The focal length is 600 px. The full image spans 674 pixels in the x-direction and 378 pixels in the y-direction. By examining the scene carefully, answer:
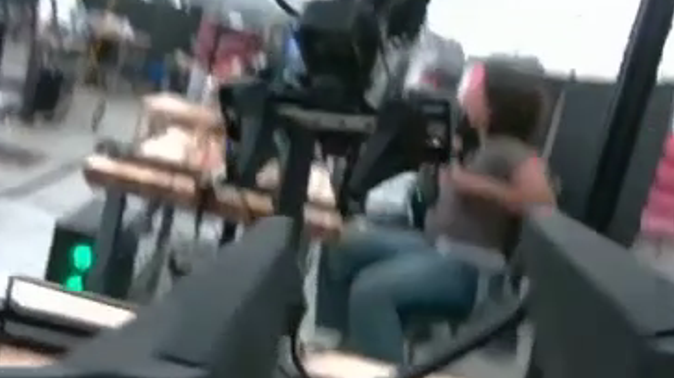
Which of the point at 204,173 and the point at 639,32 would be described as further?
the point at 204,173

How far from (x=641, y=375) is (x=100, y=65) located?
573.7 cm

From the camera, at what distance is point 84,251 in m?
2.220

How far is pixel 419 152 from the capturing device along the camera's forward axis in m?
0.434

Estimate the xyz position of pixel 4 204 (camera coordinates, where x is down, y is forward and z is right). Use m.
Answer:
(0.090, 3.593, -1.999)

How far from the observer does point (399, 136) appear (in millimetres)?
419

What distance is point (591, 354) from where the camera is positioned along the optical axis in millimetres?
67

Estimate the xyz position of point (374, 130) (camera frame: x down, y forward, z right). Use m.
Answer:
(-0.041, 0.414, 0.026)

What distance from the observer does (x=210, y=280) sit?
0.254 ft

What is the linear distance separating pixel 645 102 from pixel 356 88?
0.434m

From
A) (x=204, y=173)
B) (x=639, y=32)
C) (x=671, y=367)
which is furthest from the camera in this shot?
(x=204, y=173)

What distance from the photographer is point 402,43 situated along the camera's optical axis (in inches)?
19.22

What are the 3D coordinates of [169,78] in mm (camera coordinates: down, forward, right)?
(-1001, 5344, -1515)

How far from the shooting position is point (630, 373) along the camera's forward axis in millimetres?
63

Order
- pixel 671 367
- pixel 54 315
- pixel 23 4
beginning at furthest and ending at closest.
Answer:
pixel 23 4 > pixel 54 315 > pixel 671 367

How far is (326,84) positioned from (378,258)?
180.3 cm

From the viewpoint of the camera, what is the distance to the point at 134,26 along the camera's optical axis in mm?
5204

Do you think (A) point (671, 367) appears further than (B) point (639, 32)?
No

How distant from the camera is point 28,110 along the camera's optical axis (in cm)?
527.1

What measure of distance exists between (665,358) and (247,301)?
0.046 metres

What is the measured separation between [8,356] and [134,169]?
1.165 m

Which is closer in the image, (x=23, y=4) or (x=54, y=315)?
(x=54, y=315)

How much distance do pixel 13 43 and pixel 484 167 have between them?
463.5 cm
